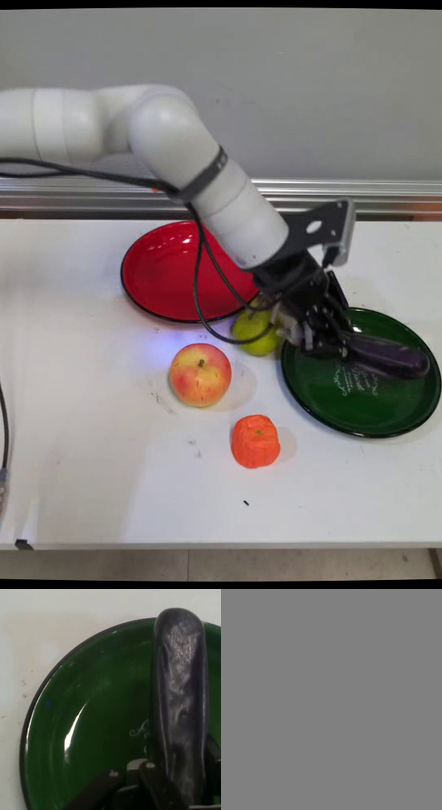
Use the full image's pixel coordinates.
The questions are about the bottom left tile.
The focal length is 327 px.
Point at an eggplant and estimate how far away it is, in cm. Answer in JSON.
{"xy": [178, 703], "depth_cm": 17.0}
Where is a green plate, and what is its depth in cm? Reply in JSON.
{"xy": [82, 731], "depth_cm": 28.5}
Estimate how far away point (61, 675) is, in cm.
27.8
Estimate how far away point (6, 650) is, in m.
0.326
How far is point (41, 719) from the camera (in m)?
0.267
